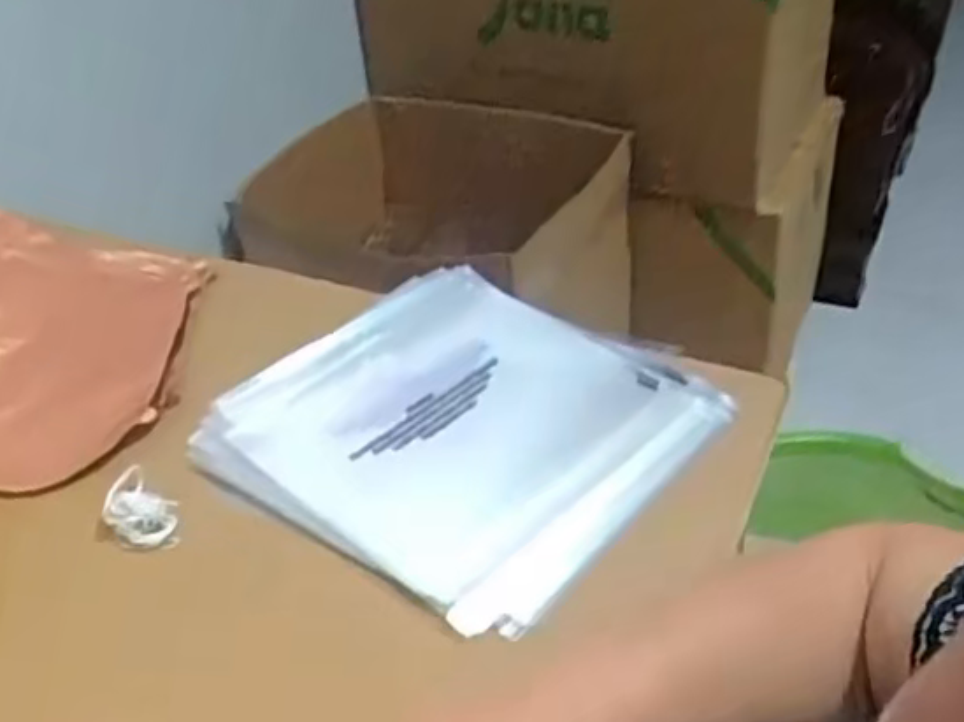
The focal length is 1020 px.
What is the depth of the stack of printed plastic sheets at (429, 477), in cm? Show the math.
Edges: (192, 456), (731, 401)
Physical size ≈ 31.1 cm
Apparent size = √((731 − 192)² + (456 − 401)²) = 542 px
Distance = focal length × physical size ÷ apparent size = 1020 × 31.1 ÷ 542 = 58.5 cm
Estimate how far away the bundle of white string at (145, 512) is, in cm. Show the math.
Edges: (112, 484), (174, 543)
Physical size ≈ 4.6 cm
Apparent size = √((174 − 112)² + (543 − 484)²) = 86 px
Distance = focal length × physical size ÷ apparent size = 1020 × 4.6 ÷ 86 = 54.6 cm
